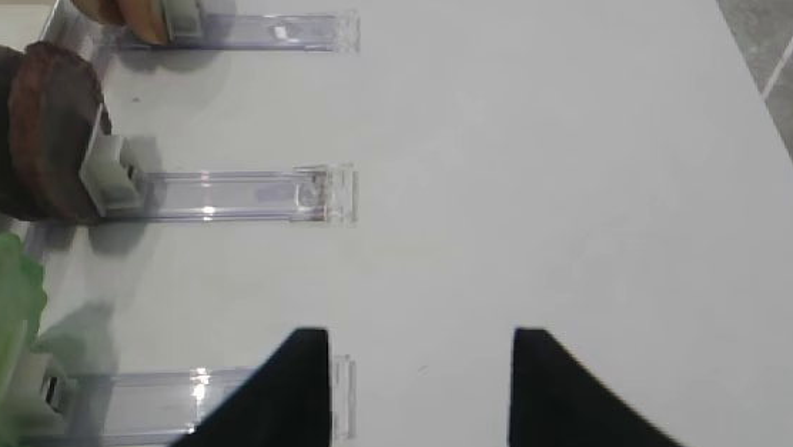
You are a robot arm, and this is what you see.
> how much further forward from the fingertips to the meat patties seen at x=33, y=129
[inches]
Along the tool axis, the meat patties seen at x=33, y=129 sits beyond the tool tip by 8 inches.
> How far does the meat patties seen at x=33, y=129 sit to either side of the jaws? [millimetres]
For the fingers to line up with the meat patties seen at x=33, y=129, the hand should shift 174 millimetres left.
